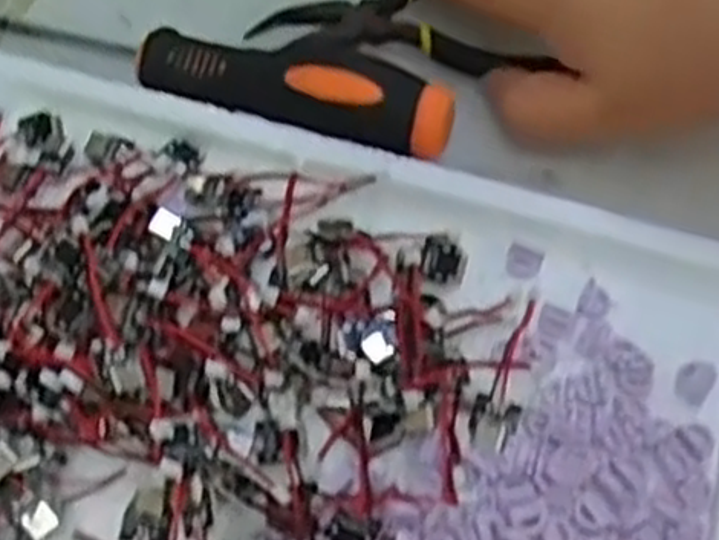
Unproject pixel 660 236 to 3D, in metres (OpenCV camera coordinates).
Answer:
(0.088, -0.010, 0.317)

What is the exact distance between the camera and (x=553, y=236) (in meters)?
0.32

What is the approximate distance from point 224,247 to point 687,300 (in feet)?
0.44

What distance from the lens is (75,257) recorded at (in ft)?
0.96

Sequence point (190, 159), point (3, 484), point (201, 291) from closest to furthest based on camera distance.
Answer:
point (3, 484)
point (201, 291)
point (190, 159)

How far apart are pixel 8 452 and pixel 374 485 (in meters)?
0.09

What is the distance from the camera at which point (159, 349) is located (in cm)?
28.9

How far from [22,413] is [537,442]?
134 mm

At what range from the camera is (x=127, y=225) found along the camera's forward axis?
0.31 meters

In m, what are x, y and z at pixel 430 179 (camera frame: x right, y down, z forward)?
(0.021, -0.027, 0.326)

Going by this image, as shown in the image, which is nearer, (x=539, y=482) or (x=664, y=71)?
(x=539, y=482)

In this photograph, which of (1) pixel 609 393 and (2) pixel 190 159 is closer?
(1) pixel 609 393

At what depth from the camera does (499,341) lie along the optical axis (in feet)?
1.00

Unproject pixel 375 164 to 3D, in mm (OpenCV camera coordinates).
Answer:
(5, -32, 328)

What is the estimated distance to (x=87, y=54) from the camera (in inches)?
14.53

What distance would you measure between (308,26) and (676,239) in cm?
14.6

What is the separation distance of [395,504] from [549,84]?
0.14m

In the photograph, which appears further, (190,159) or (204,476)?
(190,159)

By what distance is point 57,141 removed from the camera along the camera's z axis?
1.093 feet

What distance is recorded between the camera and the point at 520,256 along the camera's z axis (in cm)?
31.8

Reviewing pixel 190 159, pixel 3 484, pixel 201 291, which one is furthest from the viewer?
pixel 190 159

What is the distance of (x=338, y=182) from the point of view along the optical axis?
0.32 meters

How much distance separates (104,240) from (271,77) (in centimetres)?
7.6
